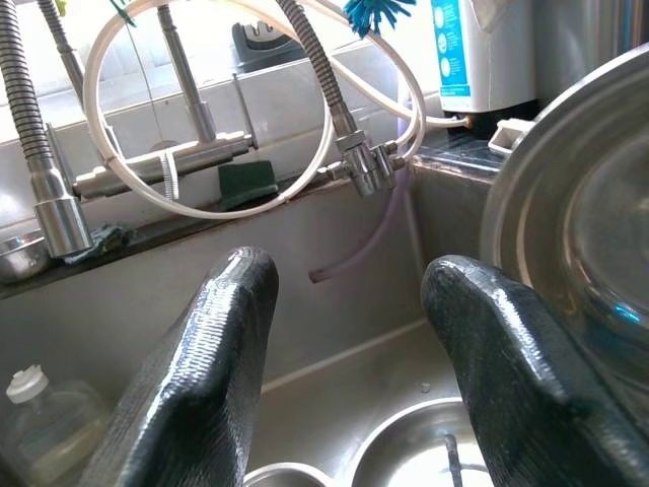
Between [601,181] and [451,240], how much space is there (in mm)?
260

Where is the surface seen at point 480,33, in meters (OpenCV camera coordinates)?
(0.141, -0.196, 0.372)

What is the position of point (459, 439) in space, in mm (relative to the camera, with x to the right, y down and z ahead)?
(119, 175, 364)

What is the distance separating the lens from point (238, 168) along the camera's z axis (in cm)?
46.5

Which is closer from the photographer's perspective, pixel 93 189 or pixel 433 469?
pixel 433 469

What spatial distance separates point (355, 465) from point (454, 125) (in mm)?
352

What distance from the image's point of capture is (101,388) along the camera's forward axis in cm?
44.7

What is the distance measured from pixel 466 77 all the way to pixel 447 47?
4.4 cm

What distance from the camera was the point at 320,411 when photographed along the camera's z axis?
1.496ft

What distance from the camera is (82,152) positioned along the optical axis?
0.41 metres

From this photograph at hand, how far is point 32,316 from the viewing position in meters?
0.40

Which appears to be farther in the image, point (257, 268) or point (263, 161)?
point (263, 161)

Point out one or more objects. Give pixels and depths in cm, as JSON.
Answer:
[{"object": "held bowl", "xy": [578, 233], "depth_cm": 17.4}]

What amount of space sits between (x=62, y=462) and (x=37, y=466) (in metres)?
0.02

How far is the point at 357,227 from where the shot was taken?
480mm

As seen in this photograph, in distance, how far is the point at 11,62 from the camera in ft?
0.75

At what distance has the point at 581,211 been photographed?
0.17 m

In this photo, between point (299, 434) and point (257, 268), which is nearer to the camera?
point (257, 268)
